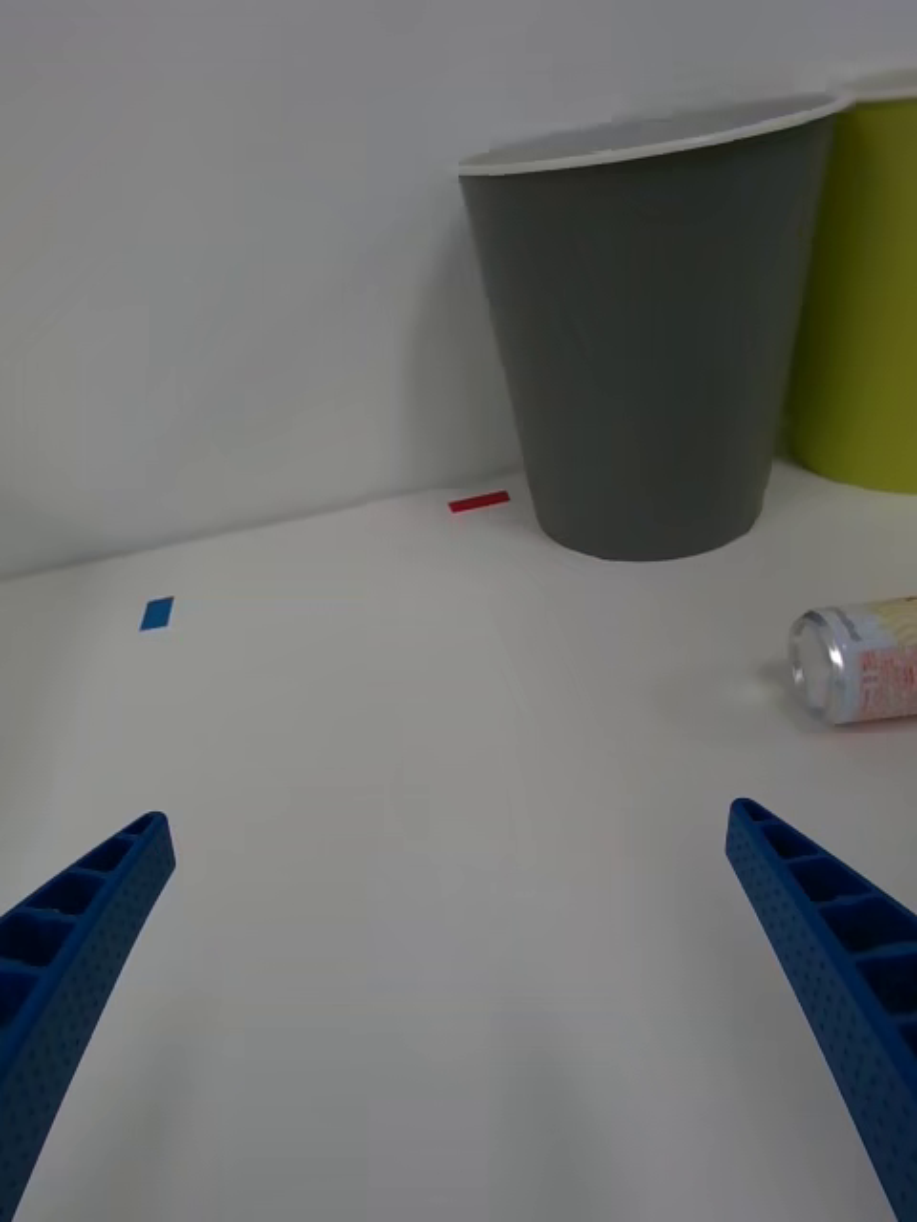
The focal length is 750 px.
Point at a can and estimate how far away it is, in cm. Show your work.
Pixel: (868, 659)
Endpoints: (849, 606), (863, 723)
Apparent span = sqrt((863 - 849)^2 + (723 - 606)^2) = 118 px
True span ≈ 5.2 cm
Depth = focal length * true span / apparent span = 750 * 5.2 / 118 = 33.1 cm
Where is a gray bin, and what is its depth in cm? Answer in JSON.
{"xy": [648, 344], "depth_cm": 38.6}
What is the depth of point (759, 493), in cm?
48.2
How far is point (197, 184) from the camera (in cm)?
46.3
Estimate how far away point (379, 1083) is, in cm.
24.8
